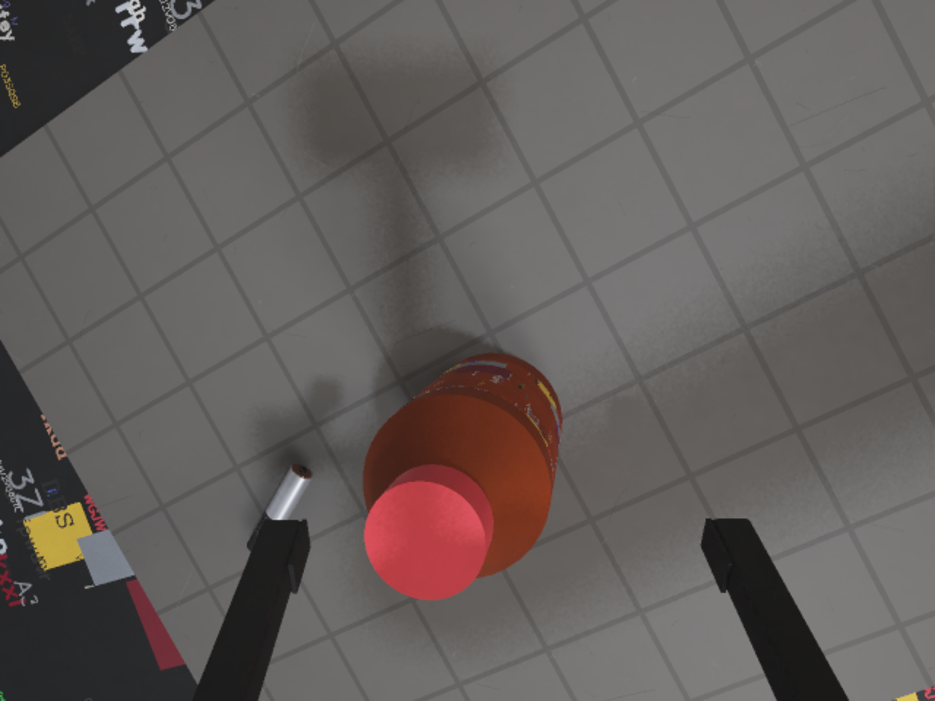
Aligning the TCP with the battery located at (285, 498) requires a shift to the left.
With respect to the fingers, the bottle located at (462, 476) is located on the left.
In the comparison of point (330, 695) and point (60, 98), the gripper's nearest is point (330, 695).
